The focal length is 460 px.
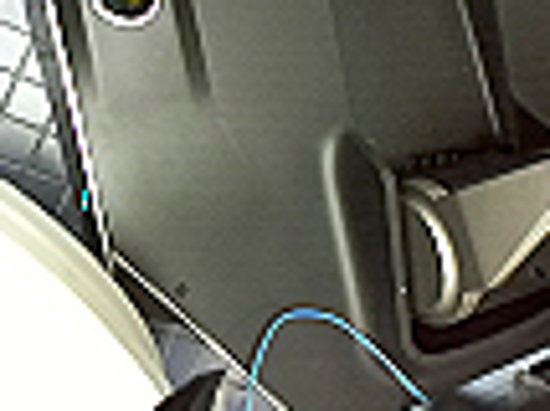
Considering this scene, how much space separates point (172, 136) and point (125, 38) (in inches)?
3.21

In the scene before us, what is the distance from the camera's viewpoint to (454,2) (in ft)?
1.665

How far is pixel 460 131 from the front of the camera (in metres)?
0.511

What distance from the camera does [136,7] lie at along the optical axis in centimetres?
36.0

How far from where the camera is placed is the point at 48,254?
0.229 meters

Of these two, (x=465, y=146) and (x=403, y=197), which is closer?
(x=403, y=197)

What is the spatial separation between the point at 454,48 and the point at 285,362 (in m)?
0.382

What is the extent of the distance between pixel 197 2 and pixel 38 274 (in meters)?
0.258

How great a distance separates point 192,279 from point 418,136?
0.287 m

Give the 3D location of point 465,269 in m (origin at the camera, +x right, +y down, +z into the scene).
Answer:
(0.147, 0.050, 0.348)

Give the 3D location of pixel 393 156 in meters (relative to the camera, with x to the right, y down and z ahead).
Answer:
(0.126, -0.052, 0.483)

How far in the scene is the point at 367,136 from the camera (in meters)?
0.473

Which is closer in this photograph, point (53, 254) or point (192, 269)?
point (53, 254)

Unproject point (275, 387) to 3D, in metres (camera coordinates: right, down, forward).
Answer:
(0.000, 0.158, 0.395)

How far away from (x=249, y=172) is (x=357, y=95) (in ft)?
0.508

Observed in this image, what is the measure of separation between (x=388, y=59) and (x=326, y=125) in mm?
127

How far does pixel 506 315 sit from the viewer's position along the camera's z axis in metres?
0.469

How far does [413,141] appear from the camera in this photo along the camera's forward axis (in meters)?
0.492

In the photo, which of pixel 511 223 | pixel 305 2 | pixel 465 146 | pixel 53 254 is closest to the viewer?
pixel 53 254

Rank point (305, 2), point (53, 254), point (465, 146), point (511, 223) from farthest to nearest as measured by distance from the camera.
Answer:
1. point (465, 146)
2. point (305, 2)
3. point (511, 223)
4. point (53, 254)

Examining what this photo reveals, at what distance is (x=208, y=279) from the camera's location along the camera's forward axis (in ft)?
1.245

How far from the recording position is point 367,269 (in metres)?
0.415

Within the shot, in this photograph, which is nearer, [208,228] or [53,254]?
[53,254]
